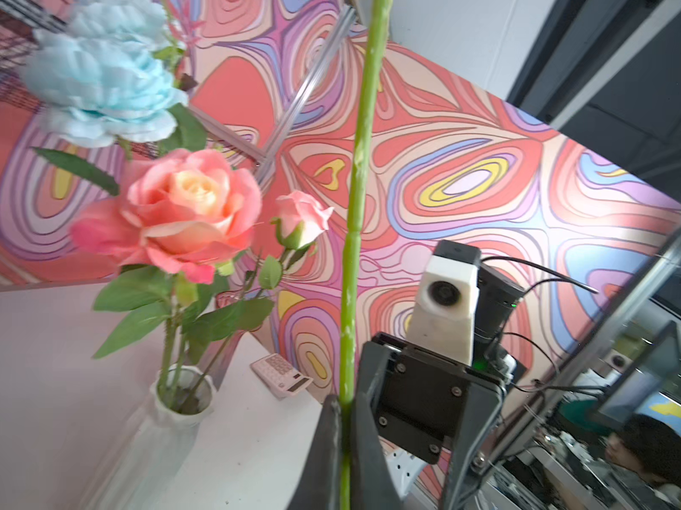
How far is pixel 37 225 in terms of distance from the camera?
55.9 centimetres

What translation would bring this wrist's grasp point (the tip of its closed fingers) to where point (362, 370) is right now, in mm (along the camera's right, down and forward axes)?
(16, 26, 106)

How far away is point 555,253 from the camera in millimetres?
727

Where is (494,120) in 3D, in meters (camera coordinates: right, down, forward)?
(0.411, -0.337, 0.754)

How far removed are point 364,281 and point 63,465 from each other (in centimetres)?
67.5

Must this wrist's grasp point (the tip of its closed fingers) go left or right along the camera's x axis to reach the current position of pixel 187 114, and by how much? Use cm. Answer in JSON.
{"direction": "left", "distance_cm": 9.7}

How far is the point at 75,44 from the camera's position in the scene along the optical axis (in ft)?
0.480

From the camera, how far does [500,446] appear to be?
74.1cm

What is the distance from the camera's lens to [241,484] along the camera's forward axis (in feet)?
1.706

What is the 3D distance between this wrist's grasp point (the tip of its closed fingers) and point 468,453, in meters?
0.107

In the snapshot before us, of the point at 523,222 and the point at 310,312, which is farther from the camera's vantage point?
the point at 310,312

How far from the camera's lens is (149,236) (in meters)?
0.144

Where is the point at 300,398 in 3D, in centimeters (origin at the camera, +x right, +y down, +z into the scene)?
(-11.0, 37.3, 80.2)

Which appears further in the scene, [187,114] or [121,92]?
[187,114]

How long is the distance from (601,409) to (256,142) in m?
1.036

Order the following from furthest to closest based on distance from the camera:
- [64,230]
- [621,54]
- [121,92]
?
[621,54]
[64,230]
[121,92]

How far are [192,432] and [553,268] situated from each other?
83.0 cm

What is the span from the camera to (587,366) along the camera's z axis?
691mm

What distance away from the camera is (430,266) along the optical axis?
18.9cm

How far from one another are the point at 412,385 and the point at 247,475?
49.2 centimetres

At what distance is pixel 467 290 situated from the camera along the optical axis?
18.1 centimetres

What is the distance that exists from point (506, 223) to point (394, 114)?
42.5 cm

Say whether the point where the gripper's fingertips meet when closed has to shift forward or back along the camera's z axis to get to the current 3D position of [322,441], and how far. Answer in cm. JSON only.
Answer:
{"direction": "back", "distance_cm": 2.1}

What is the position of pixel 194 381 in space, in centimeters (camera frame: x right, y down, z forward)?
(-17.5, 14.2, 34.5)

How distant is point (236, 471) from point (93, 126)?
583 mm

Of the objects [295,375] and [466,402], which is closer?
[466,402]

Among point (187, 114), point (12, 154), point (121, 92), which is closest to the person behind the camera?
point (121, 92)
